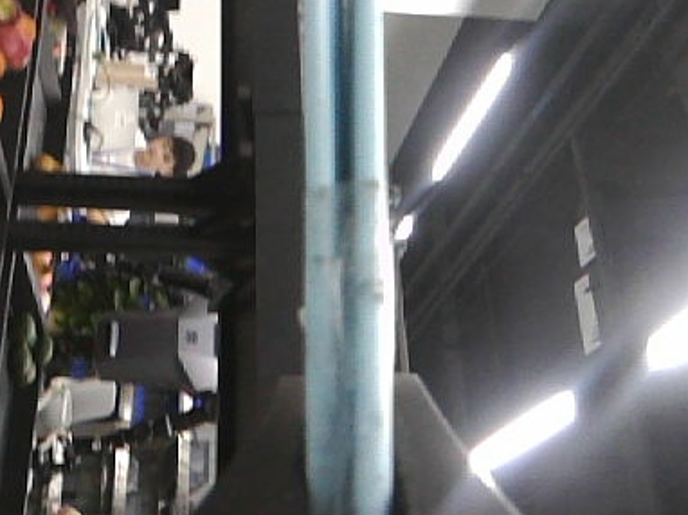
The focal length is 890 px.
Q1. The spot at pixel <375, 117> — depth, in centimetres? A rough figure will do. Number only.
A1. 10

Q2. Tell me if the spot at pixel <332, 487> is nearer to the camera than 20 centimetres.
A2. Yes

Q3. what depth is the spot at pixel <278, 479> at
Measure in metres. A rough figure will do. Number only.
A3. 0.09

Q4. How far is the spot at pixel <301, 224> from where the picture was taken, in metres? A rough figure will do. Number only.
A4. 1.66

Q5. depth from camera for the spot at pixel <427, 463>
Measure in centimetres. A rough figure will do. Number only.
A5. 9

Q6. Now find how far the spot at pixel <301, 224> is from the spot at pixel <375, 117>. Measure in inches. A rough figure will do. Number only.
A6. 62

